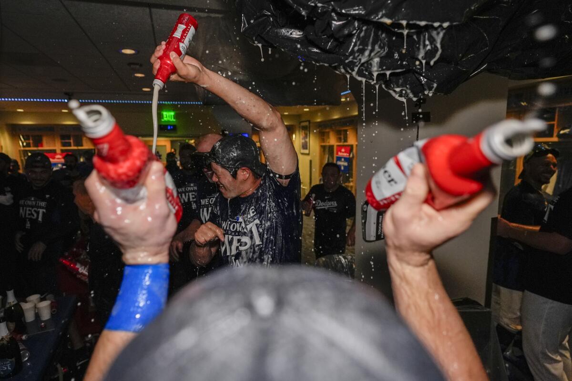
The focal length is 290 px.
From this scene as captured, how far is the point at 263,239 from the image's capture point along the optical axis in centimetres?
207

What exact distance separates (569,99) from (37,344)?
337 inches

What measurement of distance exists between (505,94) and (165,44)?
229cm

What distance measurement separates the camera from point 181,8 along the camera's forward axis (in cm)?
316

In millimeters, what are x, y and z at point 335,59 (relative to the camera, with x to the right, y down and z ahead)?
(249, -653, 1472)

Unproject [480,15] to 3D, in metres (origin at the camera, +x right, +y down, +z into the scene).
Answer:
(0.89, -0.80, 1.35)

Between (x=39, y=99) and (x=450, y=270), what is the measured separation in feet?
39.9

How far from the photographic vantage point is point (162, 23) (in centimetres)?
355

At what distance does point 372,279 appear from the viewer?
2.69 m

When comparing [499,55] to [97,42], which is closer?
[499,55]

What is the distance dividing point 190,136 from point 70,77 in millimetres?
6645

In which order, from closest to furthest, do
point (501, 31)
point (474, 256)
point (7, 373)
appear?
point (501, 31) → point (7, 373) → point (474, 256)

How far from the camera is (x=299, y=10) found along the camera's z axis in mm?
1267

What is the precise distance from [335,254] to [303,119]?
9.70 m

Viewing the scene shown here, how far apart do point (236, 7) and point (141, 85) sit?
7.11m

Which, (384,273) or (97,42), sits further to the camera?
(97,42)

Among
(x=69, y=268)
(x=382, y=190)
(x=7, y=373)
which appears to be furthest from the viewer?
(x=69, y=268)

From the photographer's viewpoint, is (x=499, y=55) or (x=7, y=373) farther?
(x=7, y=373)

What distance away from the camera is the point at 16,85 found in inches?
292

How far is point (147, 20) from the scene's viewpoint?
3.51 metres

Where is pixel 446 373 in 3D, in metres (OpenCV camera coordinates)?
(0.44, 0.50, 0.81)

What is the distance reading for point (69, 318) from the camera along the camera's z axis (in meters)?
2.65

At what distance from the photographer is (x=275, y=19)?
61.5 inches
